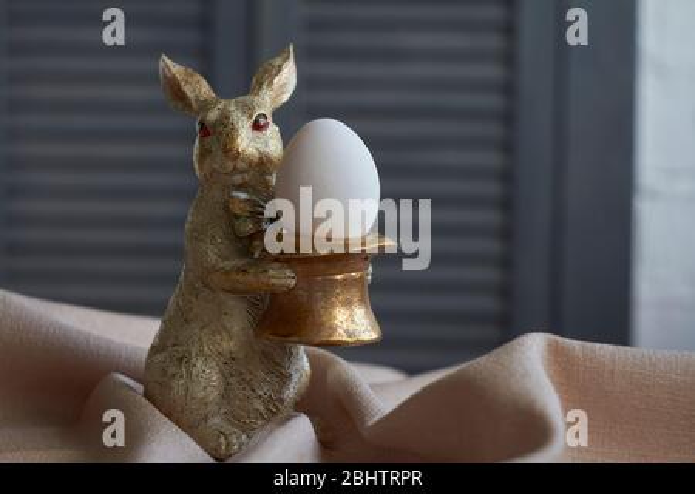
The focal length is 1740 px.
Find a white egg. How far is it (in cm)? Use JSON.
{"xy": [329, 178], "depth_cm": 74.4}
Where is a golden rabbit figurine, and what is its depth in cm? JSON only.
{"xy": [226, 272], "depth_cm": 76.9}
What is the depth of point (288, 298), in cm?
75.8
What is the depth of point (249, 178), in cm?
78.4
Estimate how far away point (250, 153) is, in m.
0.777
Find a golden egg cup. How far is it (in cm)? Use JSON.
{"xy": [326, 298], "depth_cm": 75.6}
